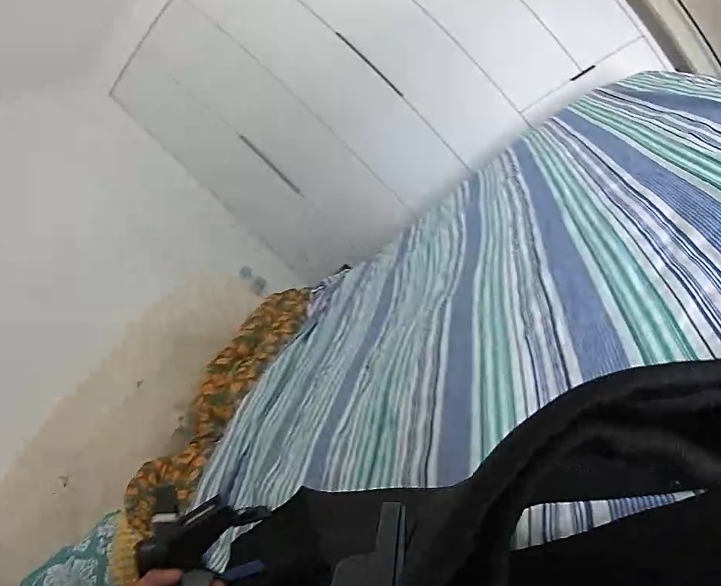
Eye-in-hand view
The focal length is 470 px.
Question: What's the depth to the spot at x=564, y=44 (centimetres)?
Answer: 188.2 centimetres

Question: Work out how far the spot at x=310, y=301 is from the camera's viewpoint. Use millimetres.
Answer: 1939 millimetres

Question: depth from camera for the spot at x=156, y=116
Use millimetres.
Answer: 2552 millimetres

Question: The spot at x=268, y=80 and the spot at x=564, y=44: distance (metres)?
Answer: 1.488 metres

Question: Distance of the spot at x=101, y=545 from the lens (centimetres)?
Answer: 91.4 centimetres

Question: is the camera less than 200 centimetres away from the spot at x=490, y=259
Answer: yes

